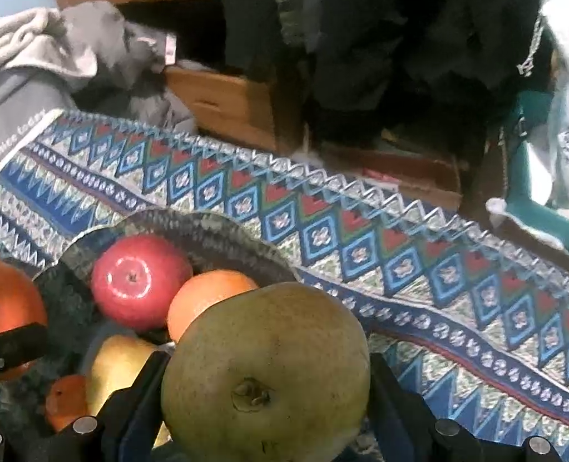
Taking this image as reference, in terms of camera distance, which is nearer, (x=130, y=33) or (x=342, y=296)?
(x=342, y=296)

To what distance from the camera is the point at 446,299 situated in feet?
0.695

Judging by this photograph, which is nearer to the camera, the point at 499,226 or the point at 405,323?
the point at 405,323

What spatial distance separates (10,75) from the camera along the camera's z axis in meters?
0.345

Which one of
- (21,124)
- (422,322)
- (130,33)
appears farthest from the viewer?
(130,33)

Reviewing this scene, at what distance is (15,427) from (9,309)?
4.78 inches

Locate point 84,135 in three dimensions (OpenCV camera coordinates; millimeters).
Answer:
(-244, -126, 364)

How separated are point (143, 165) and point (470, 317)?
1.065 ft

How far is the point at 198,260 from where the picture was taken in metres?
0.247

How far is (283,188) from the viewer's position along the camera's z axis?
297 mm

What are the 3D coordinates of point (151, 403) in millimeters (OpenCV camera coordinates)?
(-37, 47, 80)

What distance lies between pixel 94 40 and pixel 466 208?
0.764m

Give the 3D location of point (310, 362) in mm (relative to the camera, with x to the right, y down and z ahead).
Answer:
(6, 31, 76)

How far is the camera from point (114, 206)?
0.314m

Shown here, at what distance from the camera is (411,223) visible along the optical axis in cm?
26.4

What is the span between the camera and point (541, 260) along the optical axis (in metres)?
0.230

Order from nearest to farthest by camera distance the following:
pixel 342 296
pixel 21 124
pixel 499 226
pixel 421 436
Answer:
1. pixel 421 436
2. pixel 342 296
3. pixel 499 226
4. pixel 21 124

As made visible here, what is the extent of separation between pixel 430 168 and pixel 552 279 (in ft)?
1.468

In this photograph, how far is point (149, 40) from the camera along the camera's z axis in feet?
2.214

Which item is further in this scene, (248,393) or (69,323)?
(69,323)

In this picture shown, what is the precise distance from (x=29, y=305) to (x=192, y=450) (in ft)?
0.429

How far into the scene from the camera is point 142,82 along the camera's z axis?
0.743m

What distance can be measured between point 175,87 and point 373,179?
0.554m
